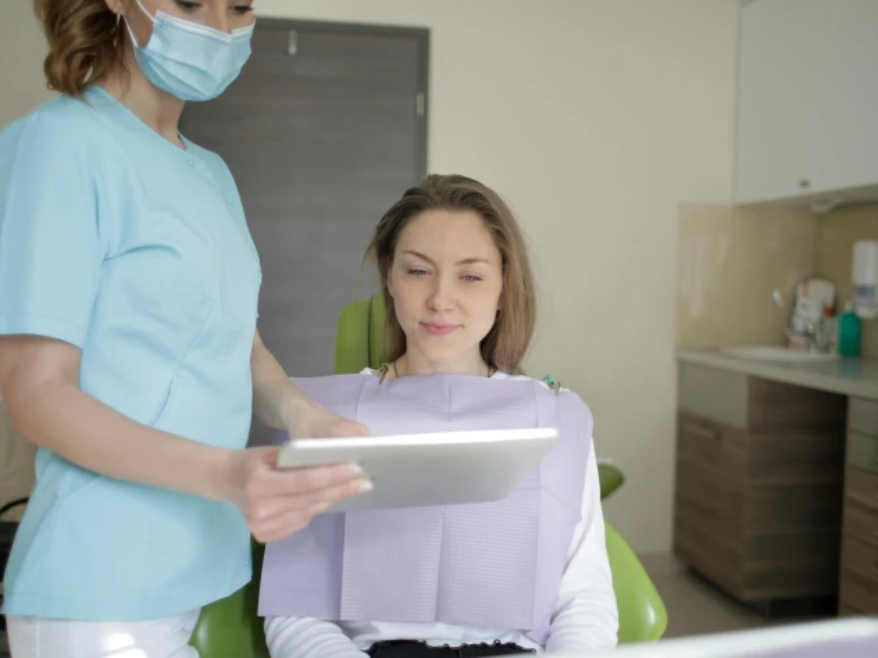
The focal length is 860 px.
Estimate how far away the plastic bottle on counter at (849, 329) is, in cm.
357.4
